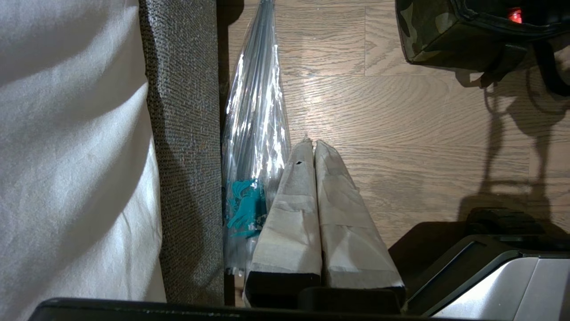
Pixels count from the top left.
Prompt: Estimate the camera's range to the point at (384, 34). Use metres. A rough figure will do. Answer in a sentence.
Response: In this image, the depth of the point at (384, 34) is roughly 0.54 m.

Prompt: Estimate the camera's range to the point at (128, 34). Use metres. A rough figure will do. Answer in a sentence.
Response: In this image, the depth of the point at (128, 34) is roughly 0.22 m.

Prompt: Estimate the camera's range to the point at (167, 160). Use metres. A rough figure will do. Answer in a sentence.
Response: In this image, the depth of the point at (167, 160) is roughly 0.28 m.

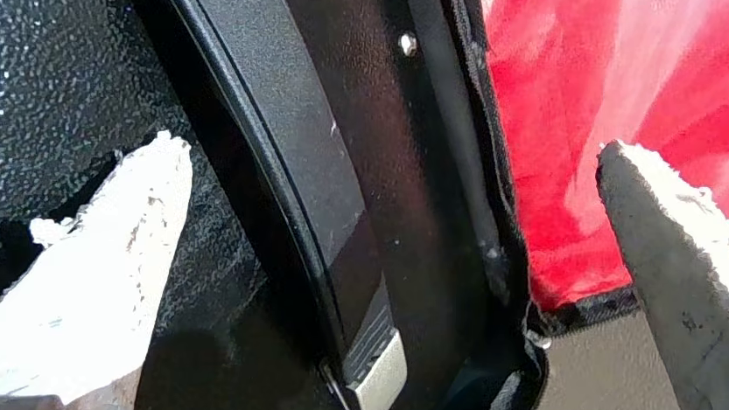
Prompt: Estimate the camera's range to the point at (211, 406). Use metres. A rough figure will do. Answer in a sentence.
Response: In this image, the depth of the point at (211, 406) is roughly 0.15 m.

Prompt: Estimate the camera's range to the point at (229, 403). Use metres. A rough figure will do. Answer in a sentence.
Response: In this image, the depth of the point at (229, 403) is roughly 0.15 m.

Prompt: Estimate the camera's range to the point at (322, 381). Use metres. A rough figure will do. Answer in a sentence.
Response: In this image, the depth of the point at (322, 381) is roughly 0.18 m.

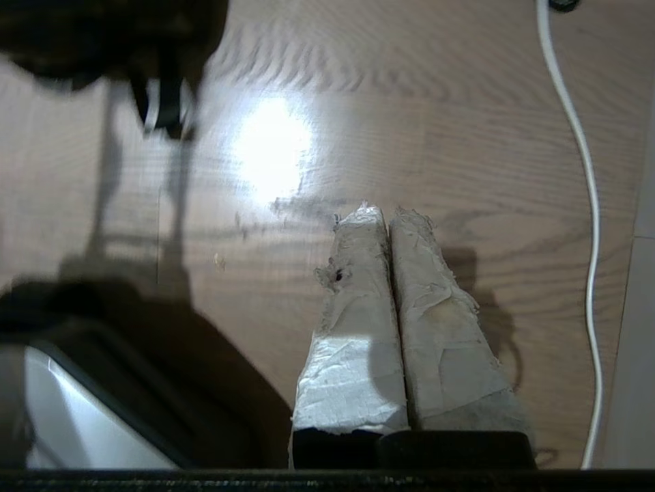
Prompt: Estimate the camera's range to the point at (178, 95). Use metres. A rough figure will do. Answer in a sentence.
Response: In this image, the depth of the point at (178, 95) is roughly 0.53 m.

Prompt: Estimate the camera's range to the point at (130, 316). Use metres. A rough figure will do. Answer in a sentence.
Response: In this image, the depth of the point at (130, 316) is roughly 0.57 m.

Prompt: Estimate the camera's range to the point at (191, 337). Use metres. A rough figure will do. Answer in a sentence.
Response: In this image, the depth of the point at (191, 337) is roughly 0.57 m.

